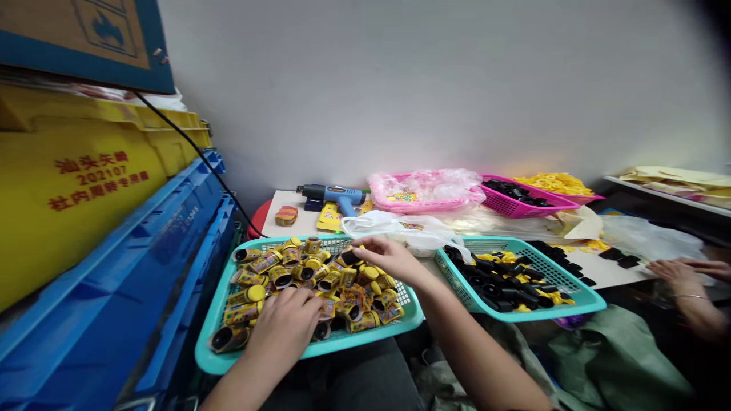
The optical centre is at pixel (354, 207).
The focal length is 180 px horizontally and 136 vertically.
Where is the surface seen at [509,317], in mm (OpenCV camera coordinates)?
(305, 286, 352)

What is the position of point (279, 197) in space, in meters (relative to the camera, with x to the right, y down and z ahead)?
(-0.299, -0.053, 0.707)

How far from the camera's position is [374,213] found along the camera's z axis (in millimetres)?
518

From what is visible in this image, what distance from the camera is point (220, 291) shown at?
30.1 cm

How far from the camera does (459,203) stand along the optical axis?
22.54 inches

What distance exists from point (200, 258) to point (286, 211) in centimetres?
25.9

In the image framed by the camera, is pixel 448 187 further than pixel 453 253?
Yes

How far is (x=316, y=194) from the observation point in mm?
624

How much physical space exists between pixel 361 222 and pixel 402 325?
276 millimetres

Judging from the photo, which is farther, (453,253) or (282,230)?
(282,230)

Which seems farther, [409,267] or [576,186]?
[576,186]

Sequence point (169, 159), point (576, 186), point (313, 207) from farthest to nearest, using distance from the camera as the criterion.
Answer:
1. point (576, 186)
2. point (313, 207)
3. point (169, 159)

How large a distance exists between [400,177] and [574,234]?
0.817 meters

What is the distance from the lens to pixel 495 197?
2.155 ft

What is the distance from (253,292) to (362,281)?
198mm

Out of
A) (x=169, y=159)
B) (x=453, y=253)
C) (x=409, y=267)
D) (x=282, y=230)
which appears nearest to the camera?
(x=409, y=267)

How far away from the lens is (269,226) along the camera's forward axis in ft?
1.877

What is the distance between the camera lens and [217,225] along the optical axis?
1.743 ft

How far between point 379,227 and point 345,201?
0.190m

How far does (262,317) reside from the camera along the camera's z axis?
24.0cm

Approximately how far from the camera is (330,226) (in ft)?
1.896

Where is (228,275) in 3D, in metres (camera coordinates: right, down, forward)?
(-0.232, 0.164, 0.328)

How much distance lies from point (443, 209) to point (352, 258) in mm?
424
